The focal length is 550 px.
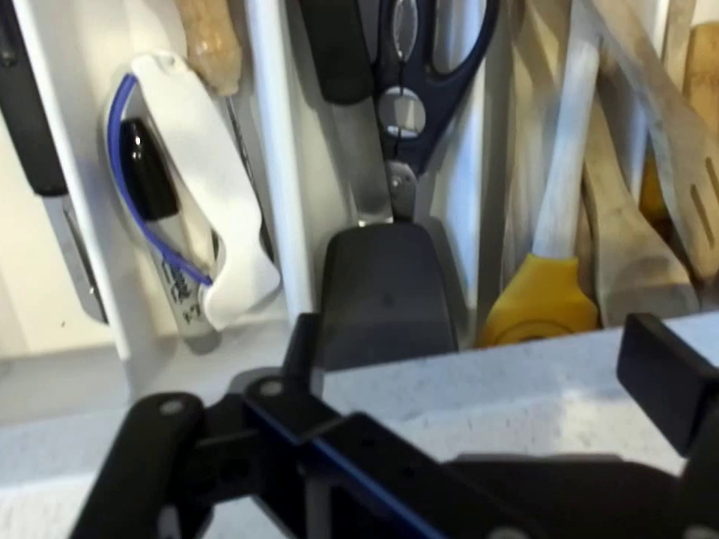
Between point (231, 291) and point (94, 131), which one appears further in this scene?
point (231, 291)

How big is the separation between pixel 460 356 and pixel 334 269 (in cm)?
10.5

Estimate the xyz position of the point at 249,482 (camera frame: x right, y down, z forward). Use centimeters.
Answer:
(-2.3, 4.5, 11.6)

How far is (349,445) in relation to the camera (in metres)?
0.089

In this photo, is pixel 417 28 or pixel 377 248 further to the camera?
pixel 377 248

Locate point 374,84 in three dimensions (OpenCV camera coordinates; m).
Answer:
(0.008, -0.093, 0.276)

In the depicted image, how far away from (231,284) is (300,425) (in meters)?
0.206

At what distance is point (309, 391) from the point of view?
0.381ft

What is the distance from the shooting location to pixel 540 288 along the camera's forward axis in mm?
288

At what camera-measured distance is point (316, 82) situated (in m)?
0.281

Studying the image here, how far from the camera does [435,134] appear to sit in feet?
0.924

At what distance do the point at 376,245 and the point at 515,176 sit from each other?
84mm

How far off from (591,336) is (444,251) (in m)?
0.099

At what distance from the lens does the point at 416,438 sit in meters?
0.195

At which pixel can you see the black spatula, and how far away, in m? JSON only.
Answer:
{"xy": [386, 291], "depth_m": 0.299}

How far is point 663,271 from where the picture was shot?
30.0cm

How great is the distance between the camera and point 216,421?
0.112 metres

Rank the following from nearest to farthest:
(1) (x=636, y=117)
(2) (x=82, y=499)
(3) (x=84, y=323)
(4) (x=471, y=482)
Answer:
(4) (x=471, y=482) → (2) (x=82, y=499) → (1) (x=636, y=117) → (3) (x=84, y=323)
